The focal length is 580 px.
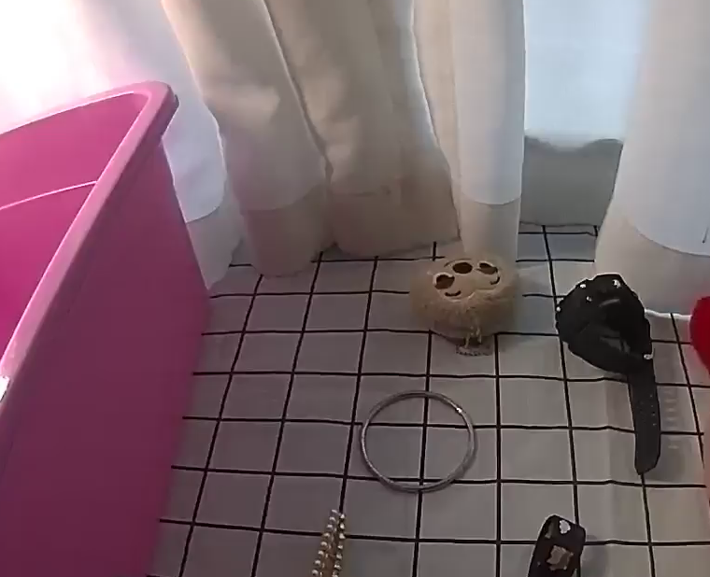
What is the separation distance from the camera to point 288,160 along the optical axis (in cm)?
41.0

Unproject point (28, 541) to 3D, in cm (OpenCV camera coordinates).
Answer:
(-13.8, 9.6, 19.4)

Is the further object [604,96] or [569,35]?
[604,96]

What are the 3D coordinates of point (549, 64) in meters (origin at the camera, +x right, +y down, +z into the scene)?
(0.135, -0.168, 0.379)

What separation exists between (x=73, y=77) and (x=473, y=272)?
322 millimetres

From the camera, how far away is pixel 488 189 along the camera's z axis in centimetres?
39.3

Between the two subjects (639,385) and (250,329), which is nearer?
(639,385)

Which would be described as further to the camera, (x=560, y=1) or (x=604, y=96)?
(x=604, y=96)

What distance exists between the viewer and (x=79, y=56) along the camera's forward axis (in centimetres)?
34.7

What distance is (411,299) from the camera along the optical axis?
0.404 metres

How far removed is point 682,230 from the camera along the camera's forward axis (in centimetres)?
34.0

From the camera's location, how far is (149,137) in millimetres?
305

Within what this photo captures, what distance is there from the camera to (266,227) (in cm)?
44.6

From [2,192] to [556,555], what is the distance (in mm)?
481

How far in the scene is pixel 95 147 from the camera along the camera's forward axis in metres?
0.384

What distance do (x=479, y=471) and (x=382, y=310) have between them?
150 millimetres

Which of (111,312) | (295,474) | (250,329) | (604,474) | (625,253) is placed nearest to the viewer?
(111,312)

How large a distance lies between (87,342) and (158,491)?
0.130 metres

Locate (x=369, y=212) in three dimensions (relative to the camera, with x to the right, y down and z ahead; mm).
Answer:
(11, -60, 446)

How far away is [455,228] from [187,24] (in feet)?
0.862

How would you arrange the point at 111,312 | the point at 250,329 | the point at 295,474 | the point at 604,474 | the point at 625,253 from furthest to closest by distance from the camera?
the point at 250,329 > the point at 625,253 > the point at 295,474 > the point at 604,474 > the point at 111,312

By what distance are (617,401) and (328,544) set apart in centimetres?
21.2

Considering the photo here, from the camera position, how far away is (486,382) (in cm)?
37.8
